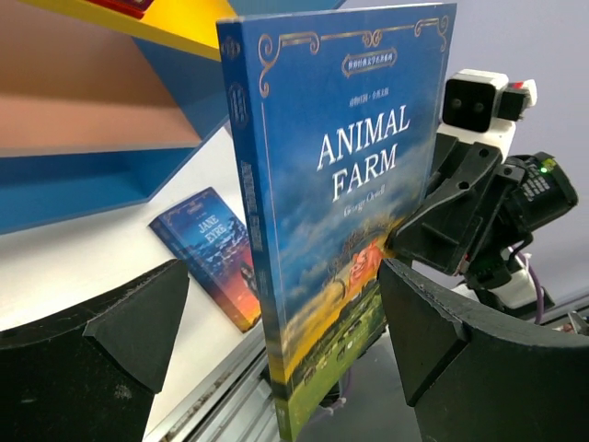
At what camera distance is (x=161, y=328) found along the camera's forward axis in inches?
4.76

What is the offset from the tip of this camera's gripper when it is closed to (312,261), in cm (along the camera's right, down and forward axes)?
(1.3, 0.0, 1.2)

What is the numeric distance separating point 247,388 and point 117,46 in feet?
1.502

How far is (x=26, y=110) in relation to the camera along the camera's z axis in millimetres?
285

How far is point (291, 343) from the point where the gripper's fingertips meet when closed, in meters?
0.042

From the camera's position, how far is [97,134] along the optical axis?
1.076 feet

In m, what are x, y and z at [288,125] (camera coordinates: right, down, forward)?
(-0.003, -0.034, 0.122)

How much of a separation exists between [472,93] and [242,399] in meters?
0.433

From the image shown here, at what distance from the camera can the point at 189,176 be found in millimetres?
632

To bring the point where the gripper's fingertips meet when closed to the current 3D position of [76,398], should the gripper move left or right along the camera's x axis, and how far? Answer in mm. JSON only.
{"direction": "left", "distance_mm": 41}

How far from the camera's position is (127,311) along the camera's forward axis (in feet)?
0.319

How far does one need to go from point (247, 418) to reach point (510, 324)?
0.453 metres

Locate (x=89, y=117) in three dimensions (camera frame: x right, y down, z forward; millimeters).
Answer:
(-193, -101, 332)

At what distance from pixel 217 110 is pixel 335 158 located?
33.4 cm

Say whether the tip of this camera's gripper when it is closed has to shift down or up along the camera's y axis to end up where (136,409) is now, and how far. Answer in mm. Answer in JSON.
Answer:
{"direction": "down", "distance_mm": 36}

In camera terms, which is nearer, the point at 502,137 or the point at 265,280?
the point at 265,280

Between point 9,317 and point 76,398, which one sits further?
point 9,317

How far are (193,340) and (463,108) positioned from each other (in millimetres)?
398

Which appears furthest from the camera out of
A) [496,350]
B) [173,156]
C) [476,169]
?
[173,156]

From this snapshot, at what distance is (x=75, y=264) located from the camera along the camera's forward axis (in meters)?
0.396

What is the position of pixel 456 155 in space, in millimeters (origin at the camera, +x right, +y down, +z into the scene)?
(122, -54, 273)

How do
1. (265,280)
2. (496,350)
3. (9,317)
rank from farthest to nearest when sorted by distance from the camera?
(9,317)
(265,280)
(496,350)

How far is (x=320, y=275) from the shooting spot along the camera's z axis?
0.559 feet

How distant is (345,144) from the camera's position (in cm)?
15.1

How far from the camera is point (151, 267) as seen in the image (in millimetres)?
472

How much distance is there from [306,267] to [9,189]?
1.253ft

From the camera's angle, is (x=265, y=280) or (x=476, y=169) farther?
(x=476, y=169)
